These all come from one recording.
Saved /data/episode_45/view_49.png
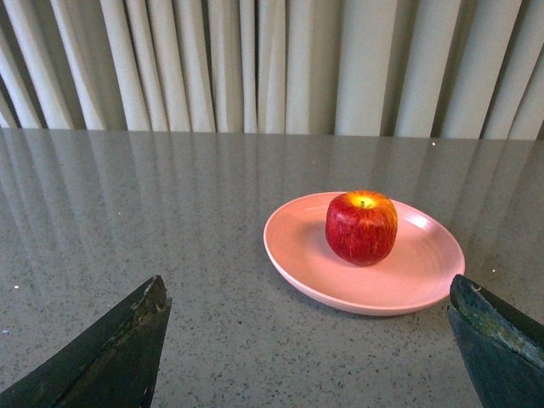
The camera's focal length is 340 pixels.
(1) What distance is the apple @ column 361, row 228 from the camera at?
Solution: 30 centimetres.
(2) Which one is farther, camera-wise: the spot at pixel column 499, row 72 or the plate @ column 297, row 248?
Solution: The spot at pixel column 499, row 72.
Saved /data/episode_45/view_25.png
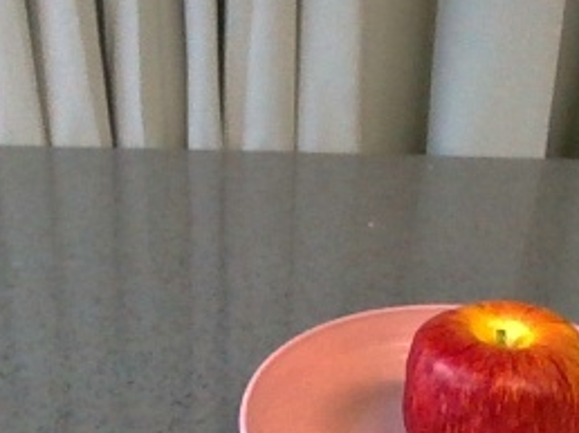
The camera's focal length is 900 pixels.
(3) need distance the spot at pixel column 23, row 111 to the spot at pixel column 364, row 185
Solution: 28 centimetres.
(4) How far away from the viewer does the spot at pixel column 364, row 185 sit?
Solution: 68 centimetres.
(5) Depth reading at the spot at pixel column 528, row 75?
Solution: 73 centimetres.
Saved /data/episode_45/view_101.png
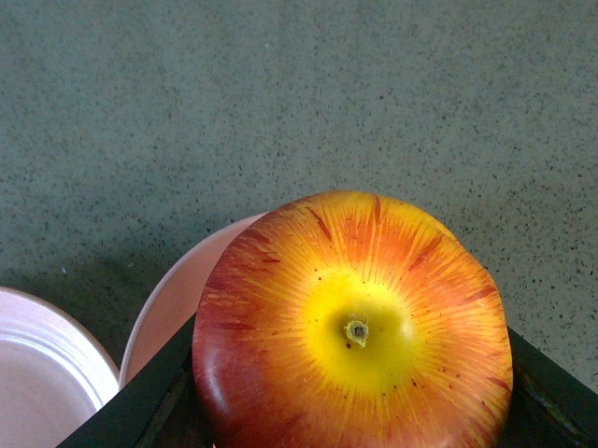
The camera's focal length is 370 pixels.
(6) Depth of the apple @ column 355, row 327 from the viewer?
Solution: 7 centimetres.
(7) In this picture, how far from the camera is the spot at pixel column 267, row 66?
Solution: 28 centimetres.
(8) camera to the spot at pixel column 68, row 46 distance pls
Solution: 28 centimetres.
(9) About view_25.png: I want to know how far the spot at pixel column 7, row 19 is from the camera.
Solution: 69 centimetres.
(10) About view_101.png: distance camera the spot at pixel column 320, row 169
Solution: 24 centimetres.
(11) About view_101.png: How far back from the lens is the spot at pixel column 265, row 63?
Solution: 29 centimetres.
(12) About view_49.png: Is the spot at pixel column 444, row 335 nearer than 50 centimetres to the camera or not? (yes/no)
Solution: Yes.
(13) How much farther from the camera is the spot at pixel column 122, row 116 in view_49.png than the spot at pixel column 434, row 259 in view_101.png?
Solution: 65 centimetres.
